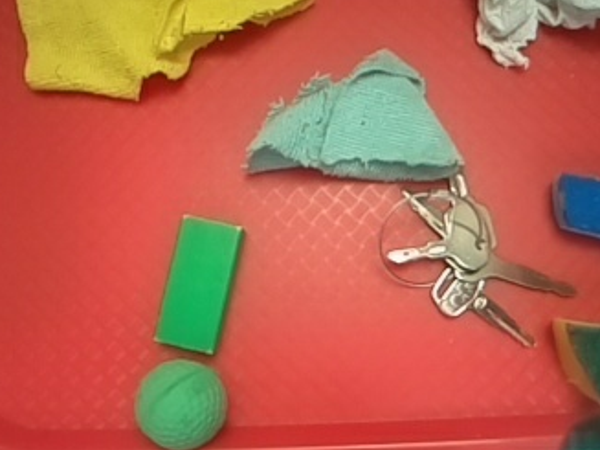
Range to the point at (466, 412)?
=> ~27.7cm.
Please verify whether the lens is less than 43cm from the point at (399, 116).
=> Yes.
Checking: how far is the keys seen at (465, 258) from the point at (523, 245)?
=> ~3.1cm.
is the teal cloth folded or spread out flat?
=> the teal cloth is folded over.
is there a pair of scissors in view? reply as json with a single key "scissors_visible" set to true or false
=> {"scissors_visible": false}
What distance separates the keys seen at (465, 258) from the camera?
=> ~28.8cm.
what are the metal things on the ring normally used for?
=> opening locks
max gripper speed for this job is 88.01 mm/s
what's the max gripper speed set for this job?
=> 88.01 mm/s
